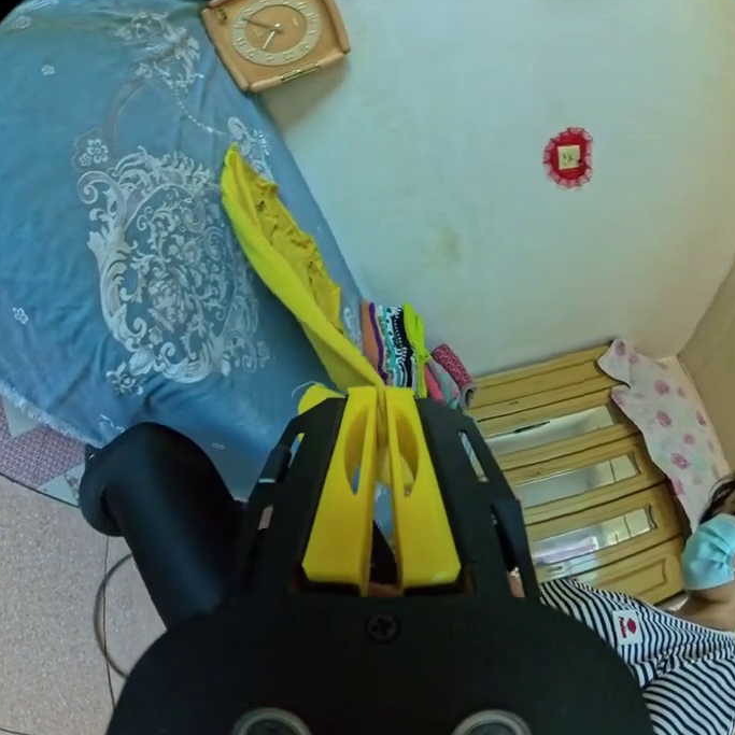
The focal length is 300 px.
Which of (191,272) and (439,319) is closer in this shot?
(191,272)

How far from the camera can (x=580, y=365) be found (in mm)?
2884

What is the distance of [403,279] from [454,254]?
1.434 ft

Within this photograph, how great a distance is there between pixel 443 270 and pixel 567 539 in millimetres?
2620

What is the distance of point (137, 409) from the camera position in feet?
1.730

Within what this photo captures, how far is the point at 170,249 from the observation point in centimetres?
58.6

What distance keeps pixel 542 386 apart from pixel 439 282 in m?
1.700

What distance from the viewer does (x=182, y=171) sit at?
25.45 inches

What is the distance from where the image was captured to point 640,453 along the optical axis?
2.159 metres

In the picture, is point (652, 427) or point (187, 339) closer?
point (187, 339)

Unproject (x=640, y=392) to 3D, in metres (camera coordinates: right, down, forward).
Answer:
(2.901, 0.185, 2.397)

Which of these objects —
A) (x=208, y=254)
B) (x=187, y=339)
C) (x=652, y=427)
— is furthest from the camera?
(x=652, y=427)

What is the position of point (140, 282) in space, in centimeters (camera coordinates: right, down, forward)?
(-44.3, -17.5, 48.7)

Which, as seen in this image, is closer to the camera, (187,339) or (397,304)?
(187,339)

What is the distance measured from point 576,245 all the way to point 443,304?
1221 millimetres

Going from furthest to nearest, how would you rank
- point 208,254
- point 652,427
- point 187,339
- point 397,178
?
point 652,427
point 397,178
point 208,254
point 187,339

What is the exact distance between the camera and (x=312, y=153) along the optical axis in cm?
150.9

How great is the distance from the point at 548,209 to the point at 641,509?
2794 millimetres

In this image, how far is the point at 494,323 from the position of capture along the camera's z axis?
270.7 centimetres

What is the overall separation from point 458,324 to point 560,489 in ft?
6.161

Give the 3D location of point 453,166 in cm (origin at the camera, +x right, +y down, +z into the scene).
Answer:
(50.6, -124.4, 159.1)

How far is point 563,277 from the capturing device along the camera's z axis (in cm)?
223.1

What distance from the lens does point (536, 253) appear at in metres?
2.067
